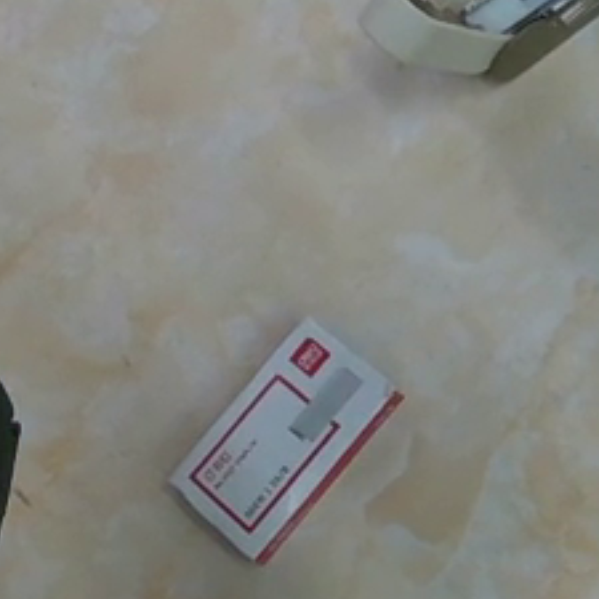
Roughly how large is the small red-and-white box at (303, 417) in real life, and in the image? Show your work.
Actual size ≈ 6.7 cm
Edges: (213, 525), (355, 356)
Size in pixels = √((355 - 213)² + (525 - 356)²) = 221 px
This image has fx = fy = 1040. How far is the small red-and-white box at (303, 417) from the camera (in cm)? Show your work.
Distance from the camera = focal length · actual size / size in pixels = 1040 · 6.7 / 221 = 31.5 cm
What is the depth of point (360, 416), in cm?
31.8
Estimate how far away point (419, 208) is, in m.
0.344
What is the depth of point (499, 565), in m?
0.309
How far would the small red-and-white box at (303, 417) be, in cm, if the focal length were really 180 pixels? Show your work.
Distance from the camera = focal length · actual size / size in pixels = 180 · 6.7 / 221 = 5.5 cm
